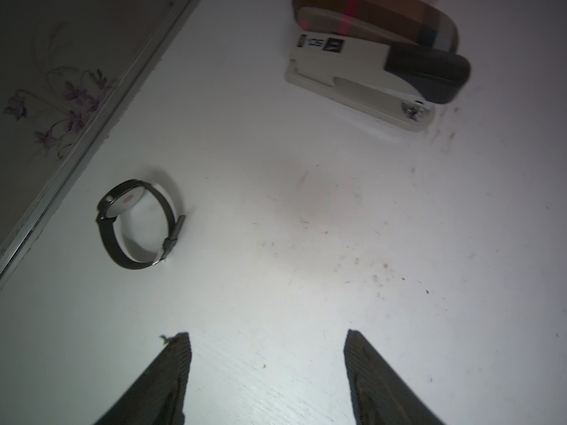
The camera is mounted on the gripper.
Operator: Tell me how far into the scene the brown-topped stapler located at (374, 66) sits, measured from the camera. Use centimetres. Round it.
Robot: 20 cm from the camera.
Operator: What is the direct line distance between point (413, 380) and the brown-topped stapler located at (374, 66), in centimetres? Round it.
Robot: Around 26 cm.
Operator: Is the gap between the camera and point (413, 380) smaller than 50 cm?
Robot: yep
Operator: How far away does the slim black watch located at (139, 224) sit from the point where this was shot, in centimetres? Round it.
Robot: Looks like 22 cm.
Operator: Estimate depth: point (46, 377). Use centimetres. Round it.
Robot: Close to 20 cm.
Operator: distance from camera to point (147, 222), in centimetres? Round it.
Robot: Looks like 22 cm.
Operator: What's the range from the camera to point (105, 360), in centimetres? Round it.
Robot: 20 cm, roughly.
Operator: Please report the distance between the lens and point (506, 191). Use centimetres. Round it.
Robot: Roughly 25 cm.
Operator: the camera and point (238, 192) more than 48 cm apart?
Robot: nope
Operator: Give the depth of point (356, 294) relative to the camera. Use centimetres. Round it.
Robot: Maybe 22 cm.
